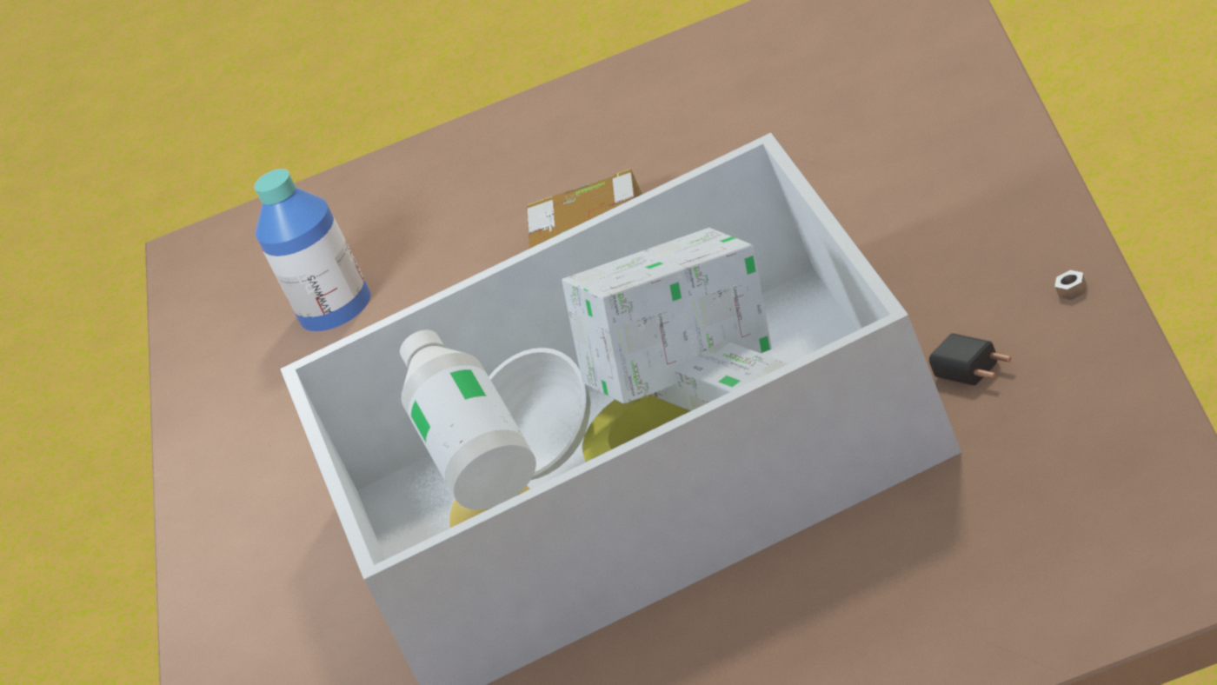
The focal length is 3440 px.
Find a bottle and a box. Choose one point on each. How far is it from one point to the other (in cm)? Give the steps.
Bottle: at (464, 423), depth ≈ 234.8 cm
Box: at (664, 311), depth ≈ 237.4 cm
Gap in the image plane ≈ 15.7 cm
Depth gap = 237.4 − 234.8 = 2.6 cm
Total distance = √(gap in the image plane² + depth gap²) = √(15.7² + 2.6²) = 15.9 cm
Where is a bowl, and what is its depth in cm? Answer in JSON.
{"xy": [545, 403], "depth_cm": 247.7}
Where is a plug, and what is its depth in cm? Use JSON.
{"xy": [965, 359], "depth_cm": 239.2}
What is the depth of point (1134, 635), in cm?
212.8
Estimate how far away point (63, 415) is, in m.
4.340
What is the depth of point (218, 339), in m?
2.834
